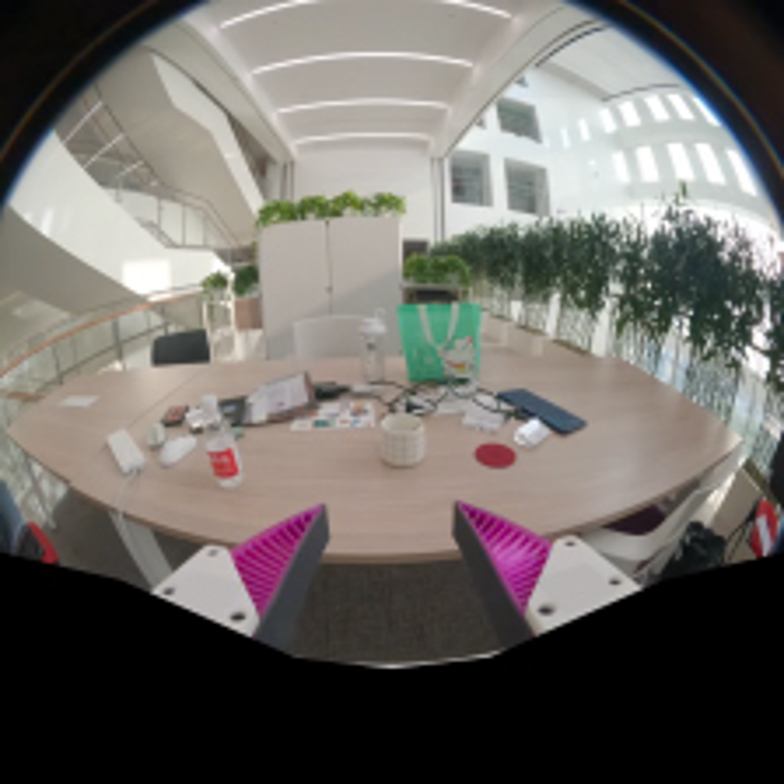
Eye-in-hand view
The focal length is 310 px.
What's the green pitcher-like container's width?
22.5 cm or so.

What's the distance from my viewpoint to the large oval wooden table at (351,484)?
The depth is 52.4 cm.

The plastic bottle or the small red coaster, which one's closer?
It looks like the plastic bottle is nearer.

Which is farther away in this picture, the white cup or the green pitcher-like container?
That would be the green pitcher-like container.

